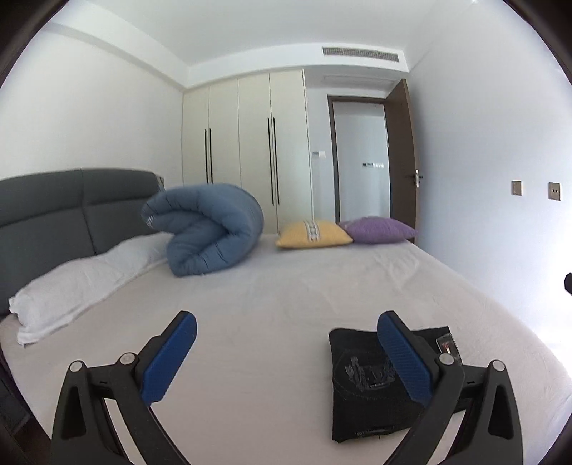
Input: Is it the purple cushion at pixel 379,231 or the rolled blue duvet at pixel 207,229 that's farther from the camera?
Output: The purple cushion.
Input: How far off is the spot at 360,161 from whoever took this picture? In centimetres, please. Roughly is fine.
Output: 323 cm.
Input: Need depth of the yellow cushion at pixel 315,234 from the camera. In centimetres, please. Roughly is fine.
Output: 114 cm.
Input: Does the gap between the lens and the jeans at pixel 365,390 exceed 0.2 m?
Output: Yes.
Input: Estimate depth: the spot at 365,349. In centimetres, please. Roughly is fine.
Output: 35 cm.
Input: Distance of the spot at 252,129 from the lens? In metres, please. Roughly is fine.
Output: 2.17 m.
